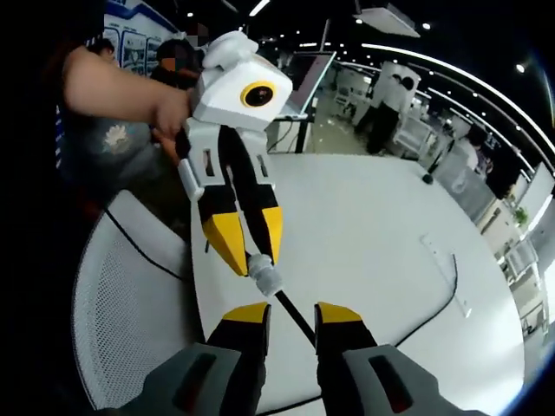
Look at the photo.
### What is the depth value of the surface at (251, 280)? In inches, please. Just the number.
11.7

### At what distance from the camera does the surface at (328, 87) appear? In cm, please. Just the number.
412.4

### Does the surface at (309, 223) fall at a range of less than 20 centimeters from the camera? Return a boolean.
false

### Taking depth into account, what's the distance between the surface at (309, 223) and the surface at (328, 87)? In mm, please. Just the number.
5300

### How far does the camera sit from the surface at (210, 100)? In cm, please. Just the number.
10.1

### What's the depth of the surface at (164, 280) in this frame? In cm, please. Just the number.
23.2

